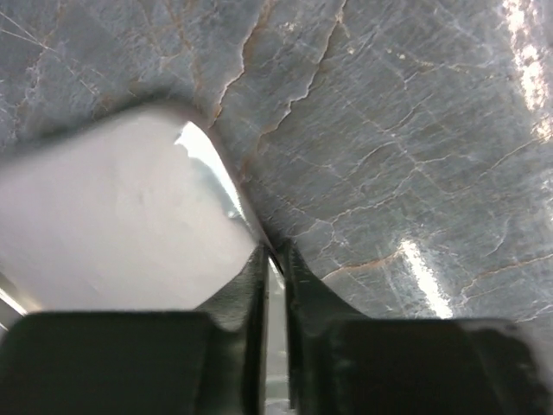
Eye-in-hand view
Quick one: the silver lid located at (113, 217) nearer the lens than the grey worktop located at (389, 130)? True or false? False.
